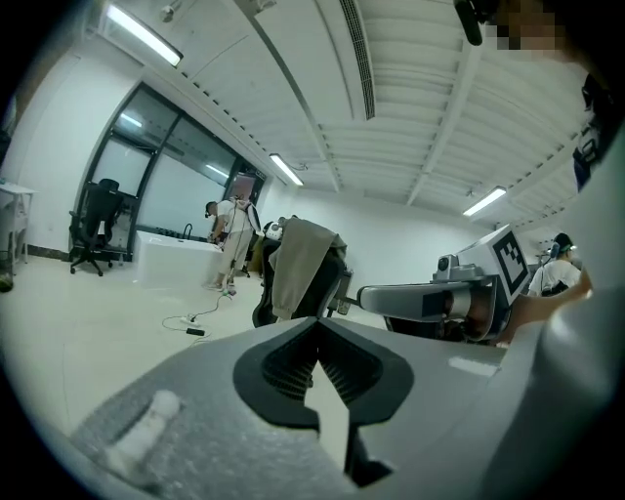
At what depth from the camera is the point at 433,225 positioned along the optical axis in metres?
2.937

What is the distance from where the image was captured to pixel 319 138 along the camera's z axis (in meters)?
2.052

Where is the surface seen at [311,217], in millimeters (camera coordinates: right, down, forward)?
(-72, -832, 3895)

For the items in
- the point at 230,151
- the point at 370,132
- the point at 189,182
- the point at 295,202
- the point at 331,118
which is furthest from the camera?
the point at 295,202

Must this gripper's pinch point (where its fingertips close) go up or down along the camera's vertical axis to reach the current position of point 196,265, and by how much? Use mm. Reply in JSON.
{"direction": "down", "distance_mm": 186}

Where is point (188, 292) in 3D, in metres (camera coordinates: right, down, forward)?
(-1.623, 0.578, 1.538)

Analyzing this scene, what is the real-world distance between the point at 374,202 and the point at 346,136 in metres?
1.897

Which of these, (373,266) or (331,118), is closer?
(331,118)

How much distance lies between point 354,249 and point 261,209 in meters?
2.515

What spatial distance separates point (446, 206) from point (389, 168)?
186.5 cm

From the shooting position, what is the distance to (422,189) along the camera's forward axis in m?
2.624

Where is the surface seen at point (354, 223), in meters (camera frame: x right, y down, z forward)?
(0.995, -0.621, 3.536)

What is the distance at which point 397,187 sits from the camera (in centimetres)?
295.1

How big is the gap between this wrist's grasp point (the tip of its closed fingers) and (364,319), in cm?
291.1

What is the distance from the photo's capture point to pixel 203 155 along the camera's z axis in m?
2.135

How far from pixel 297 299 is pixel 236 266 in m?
1.917

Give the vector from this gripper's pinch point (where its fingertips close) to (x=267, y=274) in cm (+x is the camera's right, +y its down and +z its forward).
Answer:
(-30.8, 11.9, 80.4)

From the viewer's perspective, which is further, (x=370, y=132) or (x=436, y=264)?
(x=436, y=264)

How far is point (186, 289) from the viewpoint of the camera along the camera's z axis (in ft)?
5.125

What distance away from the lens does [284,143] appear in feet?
8.327

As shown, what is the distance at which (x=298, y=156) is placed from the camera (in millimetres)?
2928

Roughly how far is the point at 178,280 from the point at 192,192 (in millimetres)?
1673

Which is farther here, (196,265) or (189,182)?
(189,182)

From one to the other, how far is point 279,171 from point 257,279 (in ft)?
9.154

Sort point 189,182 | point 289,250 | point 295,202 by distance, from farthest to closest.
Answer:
point 295,202
point 189,182
point 289,250

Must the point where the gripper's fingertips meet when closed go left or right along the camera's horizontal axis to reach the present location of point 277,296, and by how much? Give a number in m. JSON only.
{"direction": "left", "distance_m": 0.181}

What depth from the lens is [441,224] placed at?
2.865 m
